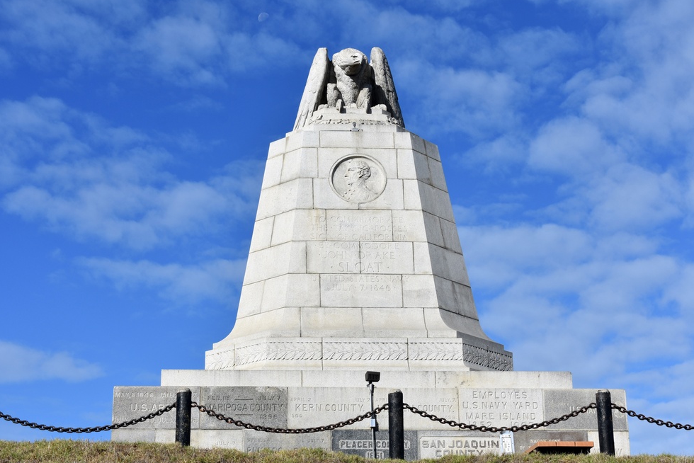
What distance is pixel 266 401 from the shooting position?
52.8 ft

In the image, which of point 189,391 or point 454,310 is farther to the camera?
point 454,310

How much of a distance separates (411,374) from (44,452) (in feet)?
18.5

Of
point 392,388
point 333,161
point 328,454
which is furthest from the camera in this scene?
point 333,161

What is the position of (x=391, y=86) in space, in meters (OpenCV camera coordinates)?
(0.84, -2.71, 20.96)

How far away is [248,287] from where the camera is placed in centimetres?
1907

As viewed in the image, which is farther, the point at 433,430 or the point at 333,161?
the point at 333,161

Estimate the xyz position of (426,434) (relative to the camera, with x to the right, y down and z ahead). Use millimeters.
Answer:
(1131, 2881, 15915)

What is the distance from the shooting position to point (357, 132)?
19.7 metres

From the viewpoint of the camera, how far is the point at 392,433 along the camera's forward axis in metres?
13.8

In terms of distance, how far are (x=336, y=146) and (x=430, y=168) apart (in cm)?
179

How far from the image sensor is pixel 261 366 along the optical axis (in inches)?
672

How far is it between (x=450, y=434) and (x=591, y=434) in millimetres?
2141

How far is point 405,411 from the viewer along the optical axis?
16103 millimetres

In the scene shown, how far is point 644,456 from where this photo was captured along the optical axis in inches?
538

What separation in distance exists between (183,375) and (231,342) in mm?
1601

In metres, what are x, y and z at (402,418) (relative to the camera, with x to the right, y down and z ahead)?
(0.69, 2.30, 13.84)

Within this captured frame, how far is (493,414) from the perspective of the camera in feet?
53.5

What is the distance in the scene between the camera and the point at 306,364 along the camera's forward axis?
17.0m

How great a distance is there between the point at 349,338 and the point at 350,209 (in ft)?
8.43

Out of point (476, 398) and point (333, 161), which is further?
point (333, 161)

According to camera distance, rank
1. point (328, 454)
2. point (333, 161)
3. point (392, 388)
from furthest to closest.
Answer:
point (333, 161) → point (392, 388) → point (328, 454)

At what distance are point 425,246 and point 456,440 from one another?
3851 millimetres
